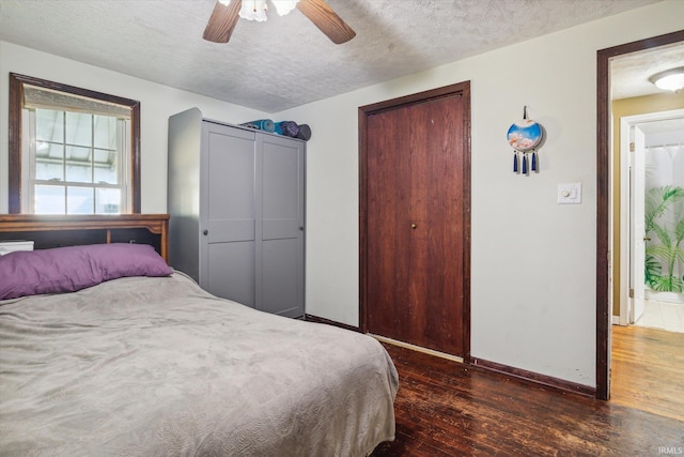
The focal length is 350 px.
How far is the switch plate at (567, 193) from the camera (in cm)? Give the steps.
Edges: (557, 193), (581, 193)
Physical size ≈ 16.2 cm
Apparent size = 581 − 557 = 24 px
Depth = focal length × physical size ÷ apparent size = 350 × 16.2 ÷ 24 = 236.2 cm
